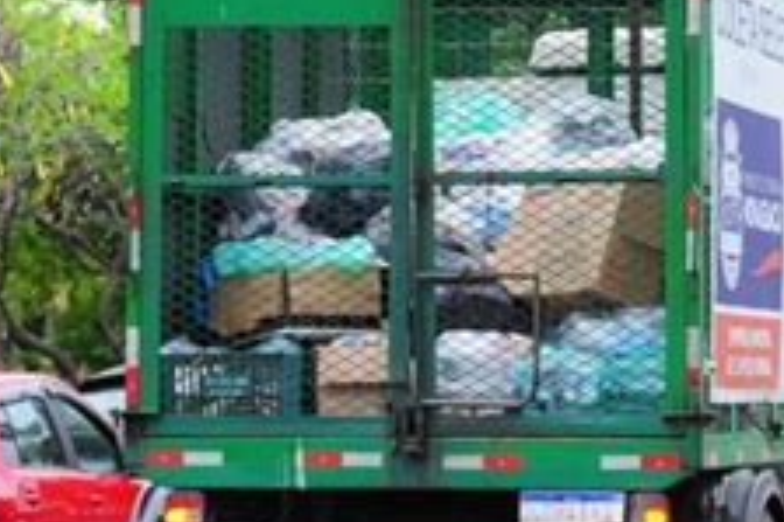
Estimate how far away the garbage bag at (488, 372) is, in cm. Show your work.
Edges: (435, 366), (530, 366)
Actual size ≈ 33.4 cm
Apparent size = 530 − 435 = 95 px
Focal length ≈ 3740 px
Depth = focal length × actual size ÷ apparent size = 3740 × 33.4 ÷ 95 = 1314.9 cm
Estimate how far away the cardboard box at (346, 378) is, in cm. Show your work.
Edges: (350, 332), (350, 416)
Actual size ≈ 30.1 cm
Apparent size = 416 − 332 = 84 px
Depth = focal length × actual size ÷ apparent size = 3740 × 30.1 ÷ 84 = 1340.2 cm
